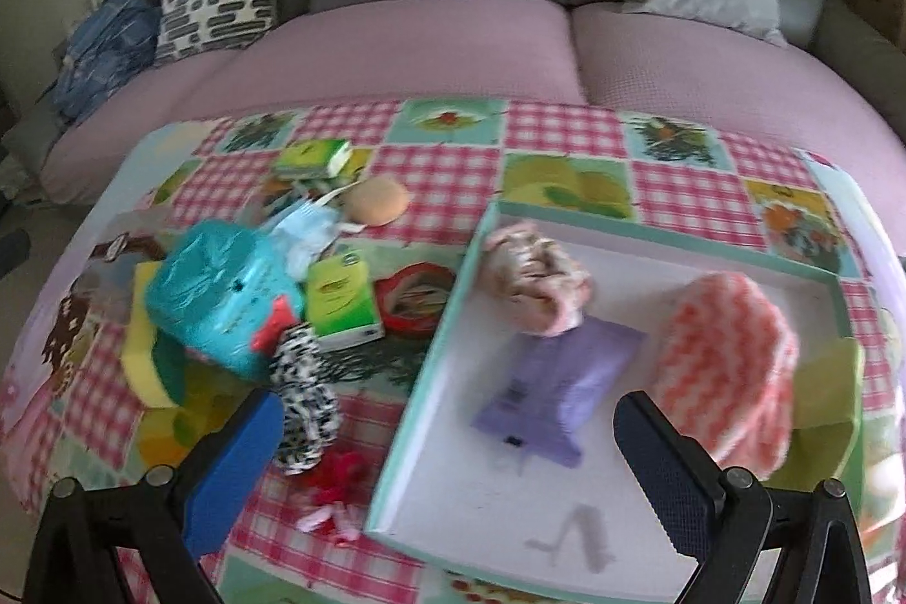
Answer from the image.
(1) To widen the gap between the purple pack and the teal pouch by nudging only the teal pouch, which side of the teal pouch do you touch, left or right, in the camera's view?
Solution: Right
(2) Keeping the beige puff visible while masking the yellow sponge, from which side of the image should a card slide in: right or left?
Solution: Left
(3) If you covered the left half of this photo with your hand, would most of the yellow sponge still be visible?
Solution: No
(4) Suppose a lens blur is added that grows stronger with distance from the camera. Which of the beige puff or the yellow sponge would be more blurred?
Solution: The beige puff
(5) Which of the face mask or the yellow sponge could a straight wire from the camera reach only using the longer length?
Solution: The face mask
(6) Tallying items from right to left across the image, does the beige puff get tallied before the teal pouch?
Solution: Yes
